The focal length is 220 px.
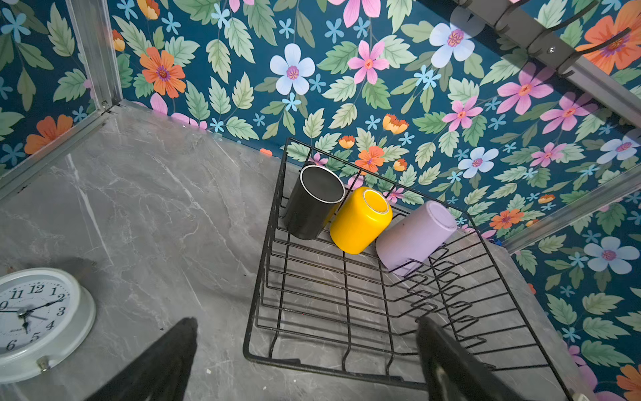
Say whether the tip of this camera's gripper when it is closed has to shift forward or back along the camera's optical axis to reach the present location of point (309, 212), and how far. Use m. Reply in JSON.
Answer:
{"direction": "forward", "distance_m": 0.259}

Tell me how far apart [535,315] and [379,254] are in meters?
0.500

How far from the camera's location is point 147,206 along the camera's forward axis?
354 mm

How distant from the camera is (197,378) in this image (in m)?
0.257

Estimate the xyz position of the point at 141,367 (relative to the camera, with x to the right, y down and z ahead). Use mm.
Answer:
(-49, 46, 67)

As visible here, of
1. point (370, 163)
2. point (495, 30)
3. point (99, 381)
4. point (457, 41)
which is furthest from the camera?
point (370, 163)

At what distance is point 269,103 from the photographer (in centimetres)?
49.4

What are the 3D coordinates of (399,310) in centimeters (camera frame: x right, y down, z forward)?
(17.1, 18.8, 41.5)

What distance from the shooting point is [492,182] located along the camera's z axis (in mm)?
609

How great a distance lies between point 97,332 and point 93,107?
0.463 m

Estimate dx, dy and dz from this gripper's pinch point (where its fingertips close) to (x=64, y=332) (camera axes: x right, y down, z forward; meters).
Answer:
(-0.227, 0.063, 0.115)

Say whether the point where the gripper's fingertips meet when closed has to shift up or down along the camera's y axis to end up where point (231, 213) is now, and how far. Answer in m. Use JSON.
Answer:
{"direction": "up", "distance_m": 0.034}

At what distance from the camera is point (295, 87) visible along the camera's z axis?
0.470m

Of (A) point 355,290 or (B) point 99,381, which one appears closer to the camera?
(B) point 99,381

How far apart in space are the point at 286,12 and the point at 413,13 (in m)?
0.218

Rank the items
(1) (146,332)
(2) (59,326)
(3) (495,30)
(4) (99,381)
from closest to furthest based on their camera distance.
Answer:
(2) (59,326), (4) (99,381), (1) (146,332), (3) (495,30)

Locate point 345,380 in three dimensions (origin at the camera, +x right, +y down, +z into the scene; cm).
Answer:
(5.3, 23.2, 31.4)

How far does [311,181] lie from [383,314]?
25.6 cm

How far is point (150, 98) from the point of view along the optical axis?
49.9 centimetres

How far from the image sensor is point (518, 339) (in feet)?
1.637

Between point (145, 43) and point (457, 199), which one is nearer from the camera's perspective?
point (145, 43)

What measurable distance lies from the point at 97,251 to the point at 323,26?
1.569 feet

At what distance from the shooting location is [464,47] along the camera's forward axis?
1.338 feet

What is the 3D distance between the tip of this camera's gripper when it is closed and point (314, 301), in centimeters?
28.6

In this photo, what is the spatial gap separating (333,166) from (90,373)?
53.2 cm

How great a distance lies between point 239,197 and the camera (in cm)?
43.5
